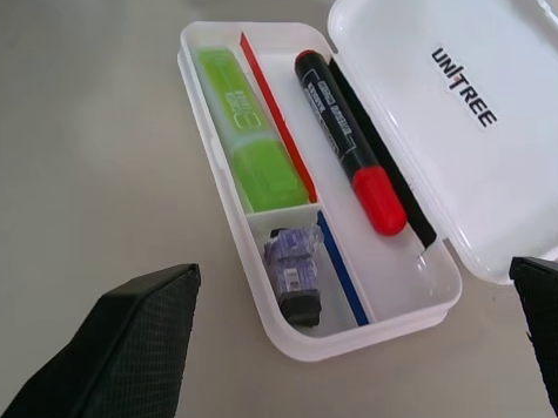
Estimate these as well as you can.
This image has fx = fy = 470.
> So how far is the lime-green highlighter at pixel (271, 183) from the red marker at pixel (368, 177) (mm)? Leave out the unit.
48
> Does the lime-green highlighter at pixel (271, 183) fit in 10 mm of space side to side?
No
> The red marker at pixel (368, 177): how wide (mm)? Leave out the unit.
17
> From the camera, how far is the lime-green highlighter at pixel (271, 183) (mm)? Leave out the unit.
209
